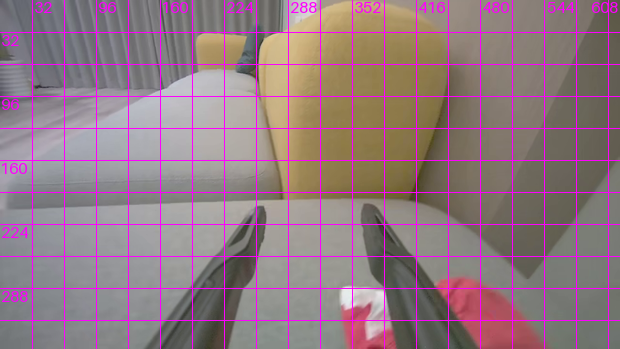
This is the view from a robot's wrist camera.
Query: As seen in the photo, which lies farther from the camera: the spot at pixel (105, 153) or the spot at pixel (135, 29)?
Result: The spot at pixel (135, 29).
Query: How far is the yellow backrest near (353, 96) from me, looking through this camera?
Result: Approx. 41.9 cm.
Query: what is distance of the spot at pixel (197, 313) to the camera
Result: Approx. 6.1 cm.
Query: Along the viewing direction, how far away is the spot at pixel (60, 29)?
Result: Approx. 256.5 cm.
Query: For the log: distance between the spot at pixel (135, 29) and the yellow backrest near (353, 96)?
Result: Approx. 366.3 cm.
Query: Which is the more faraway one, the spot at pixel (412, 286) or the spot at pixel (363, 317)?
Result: The spot at pixel (363, 317).
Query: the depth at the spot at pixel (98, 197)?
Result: Approx. 46.3 cm.
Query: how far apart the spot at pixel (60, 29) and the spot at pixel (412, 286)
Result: Approx. 431.2 cm.
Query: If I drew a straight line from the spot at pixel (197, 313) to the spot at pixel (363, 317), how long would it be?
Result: Approx. 18.4 cm.
